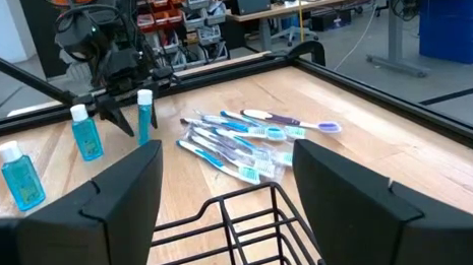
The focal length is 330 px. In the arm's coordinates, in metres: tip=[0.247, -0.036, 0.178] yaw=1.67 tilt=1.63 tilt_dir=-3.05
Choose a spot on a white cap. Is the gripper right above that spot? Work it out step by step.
White cap: pixel (9, 150)
Spot straight below the gripper: below the image
Offset right in the image: about -0.268 m
Offset up in the image: about 0.272 m
Image right, in the arm's axes = (cos(yaw), sin(yaw)) = (cos(1.67), sin(1.67)) = (-0.099, 0.995)
Image up, in the arm's axes = (-sin(yaw), cos(yaw)) = (-0.995, -0.099)
Move = offset right * image right + offset up * image up = -0.268 * (-0.099, 0.995) + 0.272 * (-0.995, -0.099) = (-0.244, -0.294) m
Target = tip + move = (0.247, -0.036) + (-0.244, -0.294) = (0.003, -0.330) m
Length of the move = sqrt((-0.244)^2 + (-0.294)^2) = 0.382 m
Lined up (within 0.02 m)? 0.382 >= 0.02, so no
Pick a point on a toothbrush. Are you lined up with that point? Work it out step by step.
Toothbrush: pixel (247, 175)
Spot straight below the gripper: below the image
Offset right in the image: about 0.020 m
Offset up in the image: about 0.253 m
Image right, in the arm's axes = (cos(yaw), sin(yaw)) = (cos(1.67), sin(1.67)) = (-0.099, 0.995)
Image up, in the arm's axes = (-sin(yaw), cos(yaw)) = (-0.995, -0.099)
Move = offset right * image right + offset up * image up = 0.020 * (-0.099, 0.995) + 0.253 * (-0.995, -0.099) = (-0.254, -0.005) m
Target = tip + move = (0.247, -0.036) + (-0.254, -0.005) = (-0.007, -0.041) m
Length of the move = sqrt((-0.254)^2 + (-0.005)^2) = 0.254 m
Lined up (within 0.02 m)? 0.254 >= 0.02, so no
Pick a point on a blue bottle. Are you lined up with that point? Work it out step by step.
Blue bottle: pixel (18, 172)
Spot straight below the gripper: below the image
Offset right in the image: about -0.266 m
Offset up in the image: about 0.271 m
Image right, in the arm's axes = (cos(yaw), sin(yaw)) = (cos(1.67), sin(1.67)) = (-0.099, 0.995)
Image up, in the arm's axes = (-sin(yaw), cos(yaw)) = (-0.995, -0.099)
Move = offset right * image right + offset up * image up = -0.266 * (-0.099, 0.995) + 0.271 * (-0.995, -0.099) = (-0.243, -0.291) m
Target = tip + move = (0.247, -0.036) + (-0.243, -0.291) = (0.004, -0.327) m
Length of the move = sqrt((-0.243)^2 + (-0.291)^2) = 0.379 m
Lined up (within 0.02 m)? 0.379 >= 0.02, so no
